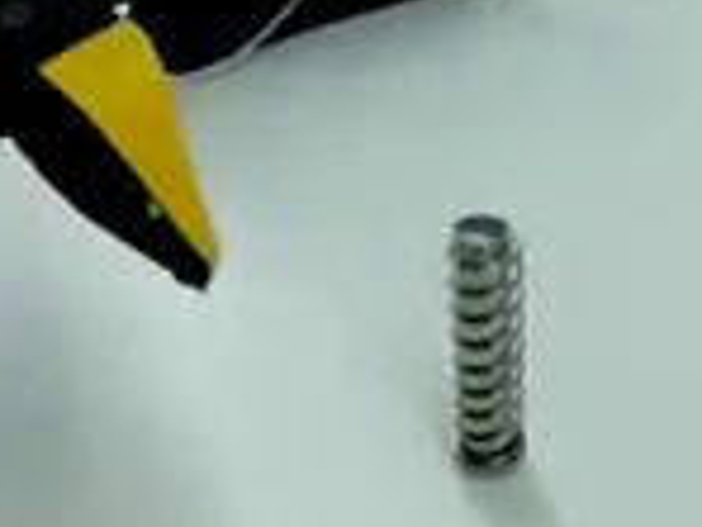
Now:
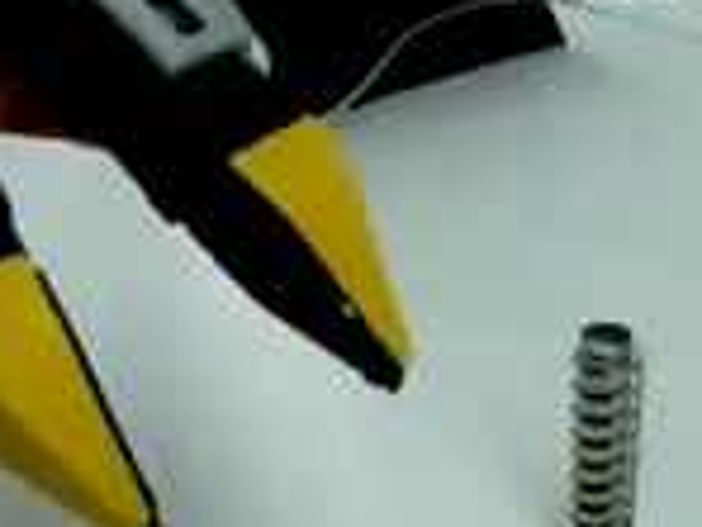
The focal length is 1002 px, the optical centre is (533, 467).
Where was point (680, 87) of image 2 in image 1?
[602, 16]
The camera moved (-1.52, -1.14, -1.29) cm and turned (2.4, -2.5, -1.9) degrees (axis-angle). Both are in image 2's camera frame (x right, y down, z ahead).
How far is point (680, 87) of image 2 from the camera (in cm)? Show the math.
In image 1: (602, 16)
Lens distortion: too large to triangulate
Depth by eye: about 53.1 cm
